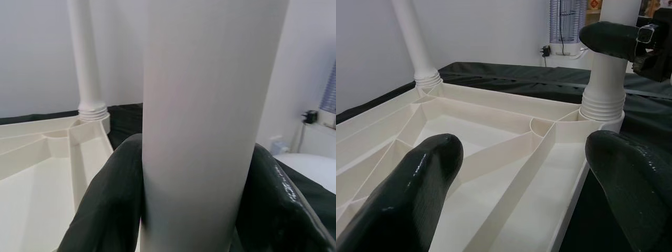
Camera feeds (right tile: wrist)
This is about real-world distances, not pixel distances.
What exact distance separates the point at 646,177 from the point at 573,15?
1161mm

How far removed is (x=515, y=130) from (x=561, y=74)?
0.937 ft

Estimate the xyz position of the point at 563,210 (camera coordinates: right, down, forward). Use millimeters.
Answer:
(48, 71, 176)

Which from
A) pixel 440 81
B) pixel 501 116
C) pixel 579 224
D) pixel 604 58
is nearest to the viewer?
pixel 579 224

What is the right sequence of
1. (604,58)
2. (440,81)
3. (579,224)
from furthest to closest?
(440,81), (604,58), (579,224)

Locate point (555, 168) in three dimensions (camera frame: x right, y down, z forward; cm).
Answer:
(5.2, 4.6, 22.3)

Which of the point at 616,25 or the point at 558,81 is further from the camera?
the point at 558,81

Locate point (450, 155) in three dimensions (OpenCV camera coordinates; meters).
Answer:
(-0.023, 0.013, 0.090)

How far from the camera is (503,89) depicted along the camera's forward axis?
0.483 m

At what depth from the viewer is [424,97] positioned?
0.395 m

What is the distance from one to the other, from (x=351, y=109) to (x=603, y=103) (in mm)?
496

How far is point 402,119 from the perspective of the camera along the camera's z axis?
35.3 centimetres

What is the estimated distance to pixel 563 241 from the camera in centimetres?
16.9

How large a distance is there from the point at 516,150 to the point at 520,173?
54 mm

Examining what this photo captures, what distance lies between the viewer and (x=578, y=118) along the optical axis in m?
0.288

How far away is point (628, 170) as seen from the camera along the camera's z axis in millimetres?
72

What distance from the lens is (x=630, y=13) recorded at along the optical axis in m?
0.210

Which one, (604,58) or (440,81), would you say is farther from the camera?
(440,81)

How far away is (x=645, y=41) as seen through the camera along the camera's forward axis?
195 mm

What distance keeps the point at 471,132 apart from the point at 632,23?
0.236m

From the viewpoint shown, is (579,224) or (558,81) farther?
(558,81)

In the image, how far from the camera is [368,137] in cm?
30.3

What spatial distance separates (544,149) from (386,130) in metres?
0.244
